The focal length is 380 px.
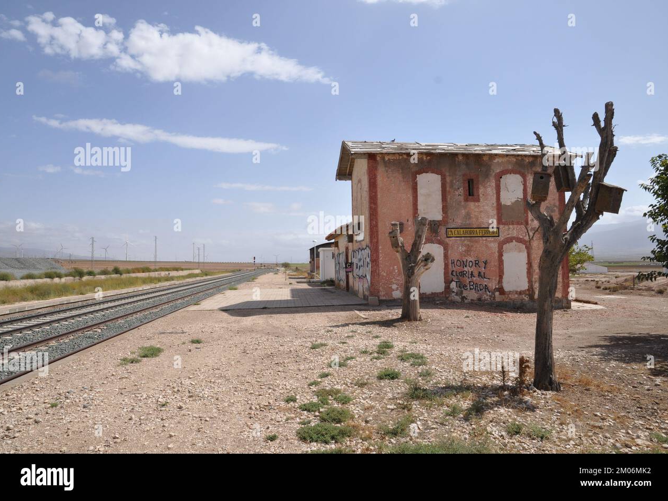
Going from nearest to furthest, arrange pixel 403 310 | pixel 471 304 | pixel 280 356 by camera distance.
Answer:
pixel 280 356
pixel 403 310
pixel 471 304

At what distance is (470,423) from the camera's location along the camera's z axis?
16.5 feet

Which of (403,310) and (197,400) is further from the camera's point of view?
(403,310)

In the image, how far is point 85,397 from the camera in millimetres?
6361

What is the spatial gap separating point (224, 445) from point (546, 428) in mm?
4005

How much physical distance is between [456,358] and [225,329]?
764cm

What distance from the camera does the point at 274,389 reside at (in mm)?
6564

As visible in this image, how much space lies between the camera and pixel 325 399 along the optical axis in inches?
234

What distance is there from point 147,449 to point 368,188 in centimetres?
1469

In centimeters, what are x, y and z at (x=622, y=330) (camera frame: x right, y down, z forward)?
(832, 231, 1099)

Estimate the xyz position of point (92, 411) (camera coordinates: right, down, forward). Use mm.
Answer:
(-3607, 2406, 5733)

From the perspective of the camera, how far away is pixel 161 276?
61.2m

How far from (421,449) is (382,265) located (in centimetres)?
1333

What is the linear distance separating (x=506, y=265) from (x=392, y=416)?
14.7 meters

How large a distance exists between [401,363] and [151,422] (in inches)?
185

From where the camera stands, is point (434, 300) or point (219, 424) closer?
point (219, 424)

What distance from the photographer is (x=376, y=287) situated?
17.3 m

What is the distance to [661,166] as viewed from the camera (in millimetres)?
9762

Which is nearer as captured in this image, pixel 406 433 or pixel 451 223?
pixel 406 433

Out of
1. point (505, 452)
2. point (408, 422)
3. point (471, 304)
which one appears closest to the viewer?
point (505, 452)

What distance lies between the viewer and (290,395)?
629cm

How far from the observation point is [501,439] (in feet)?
15.1

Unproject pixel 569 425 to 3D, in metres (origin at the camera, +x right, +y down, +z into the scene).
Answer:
(2.99, 2.22, 4.83)
